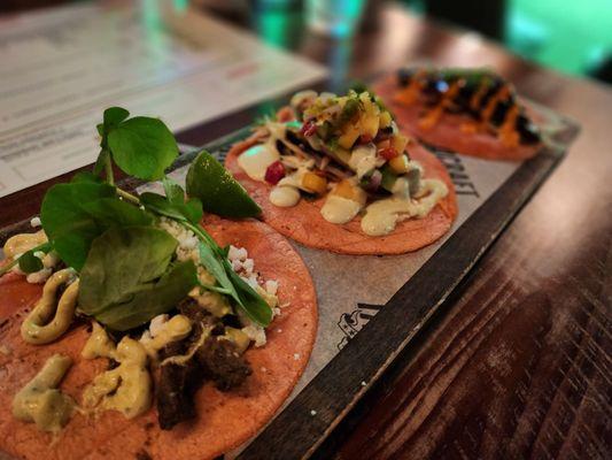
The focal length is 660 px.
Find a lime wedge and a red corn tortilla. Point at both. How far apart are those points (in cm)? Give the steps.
Lime wedge: at (218, 189), depth ≈ 33.7 cm
Red corn tortilla: at (351, 232), depth ≈ 35.3 cm
Difference across the image ≈ 7.3 cm
Depth difference = 35.3 − 33.7 = 1.6 cm
Distance = √(difference across the image² + depth difference²) = √(7.3² + 1.6²) = 7.5 cm
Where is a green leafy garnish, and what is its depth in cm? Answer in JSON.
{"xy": [131, 229], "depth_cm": 26.7}
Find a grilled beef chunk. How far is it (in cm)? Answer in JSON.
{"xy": [196, 367], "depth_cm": 27.4}
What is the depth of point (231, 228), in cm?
34.6
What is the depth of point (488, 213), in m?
0.381
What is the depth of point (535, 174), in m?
0.425
